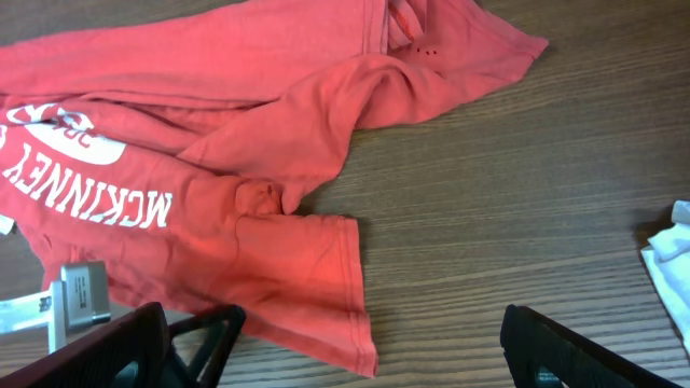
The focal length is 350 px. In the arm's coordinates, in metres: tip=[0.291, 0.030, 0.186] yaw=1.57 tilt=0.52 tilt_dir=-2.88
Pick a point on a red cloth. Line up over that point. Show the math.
Red cloth: at (180, 120)
Going straight down, the gripper lands at: (377, 252)
Gap right in the image ≈ -0.186 m
Gap up in the image ≈ 0.120 m
Image right, in the arm's axes = (cos(yaw), sin(yaw)) = (cos(1.57), sin(1.57)) = (0.001, 1.000)
Image up, in the arm's axes = (-sin(yaw), cos(yaw)) = (-1.000, 0.001)
Move = gap right · image right + gap up · image up = -0.186 · (0.001, 1.000) + 0.120 · (-1.000, 0.001) = (-0.120, -0.186) m
New position = tip + move = (0.291, 0.030) + (-0.120, -0.186) = (0.171, -0.156) m
Length of the move = √((-0.120)² + (-0.186)²) = 0.221 m
Lined up before the move (within 0.02 m)? 0.221 ≥ 0.02, so no
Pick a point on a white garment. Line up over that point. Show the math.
White garment: at (666, 253)
Going straight down, the gripper lands at: (377, 252)
Gap right in the image ≈ 0.203 m
Gap up in the image ≈ 0.004 m
Image right, in the arm's axes = (cos(yaw), sin(yaw)) = (cos(1.57), sin(1.57)) = (0.001, 1.000)
Image up, in the arm's axes = (-sin(yaw), cos(yaw)) = (-1.000, 0.001)
Move = gap right · image right + gap up · image up = 0.203 · (0.001, 1.000) + 0.004 · (-1.000, 0.001) = (-0.004, 0.203) m
New position = tip + move = (0.291, 0.030) + (-0.004, 0.203) = (0.287, 0.233) m
Length of the move = √((-0.004)² + 0.203²) = 0.203 m
Lined up before the move (within 0.02 m)? 0.203 ≥ 0.02, so no
